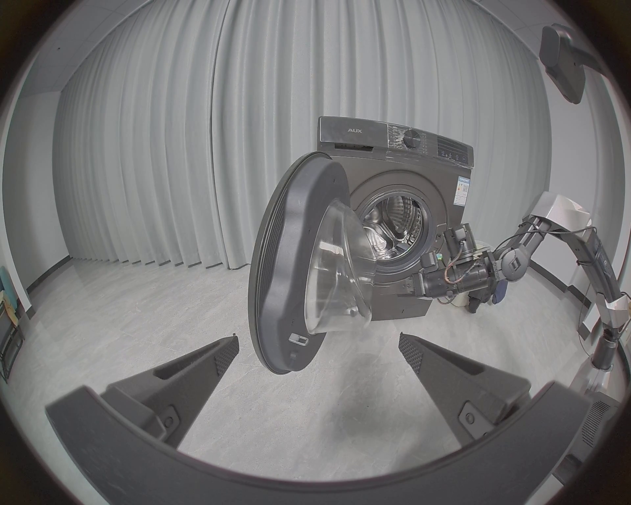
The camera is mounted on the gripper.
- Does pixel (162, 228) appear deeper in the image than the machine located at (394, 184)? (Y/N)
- Y
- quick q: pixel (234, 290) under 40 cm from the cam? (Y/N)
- N
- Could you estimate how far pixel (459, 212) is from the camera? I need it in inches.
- 21.2 in
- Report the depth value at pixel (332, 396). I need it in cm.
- 48.3 cm
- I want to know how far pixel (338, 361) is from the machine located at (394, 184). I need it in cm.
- 69.4 cm
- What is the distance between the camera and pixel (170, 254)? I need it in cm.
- 114.7 cm
